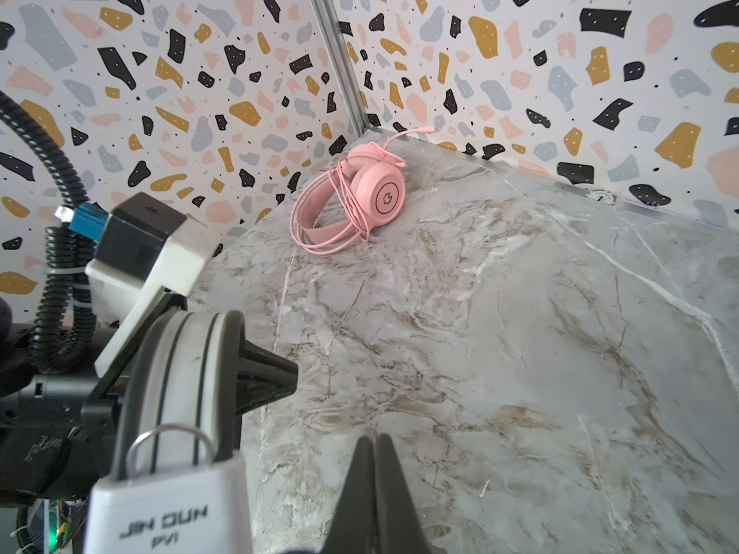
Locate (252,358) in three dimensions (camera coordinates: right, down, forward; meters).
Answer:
(-0.081, 0.053, 0.219)

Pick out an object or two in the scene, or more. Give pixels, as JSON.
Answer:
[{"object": "band", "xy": [179, 365]}]

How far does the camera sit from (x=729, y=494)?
9.92 inches

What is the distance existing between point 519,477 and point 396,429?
0.129 m

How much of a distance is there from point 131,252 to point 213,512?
117 millimetres

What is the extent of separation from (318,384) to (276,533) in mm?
151

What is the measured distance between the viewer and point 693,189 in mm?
392

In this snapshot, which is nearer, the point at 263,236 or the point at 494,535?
the point at 494,535

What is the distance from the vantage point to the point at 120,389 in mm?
164

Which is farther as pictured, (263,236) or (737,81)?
(263,236)

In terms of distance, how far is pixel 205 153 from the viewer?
0.645 m

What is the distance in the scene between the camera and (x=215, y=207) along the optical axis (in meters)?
0.702

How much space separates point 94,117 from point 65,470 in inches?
19.53

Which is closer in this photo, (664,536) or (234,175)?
(664,536)

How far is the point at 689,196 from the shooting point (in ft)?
1.312

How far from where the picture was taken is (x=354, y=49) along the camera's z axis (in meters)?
0.682

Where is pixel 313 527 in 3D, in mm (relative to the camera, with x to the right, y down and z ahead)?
(-58, 246, 330)

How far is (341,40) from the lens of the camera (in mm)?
687
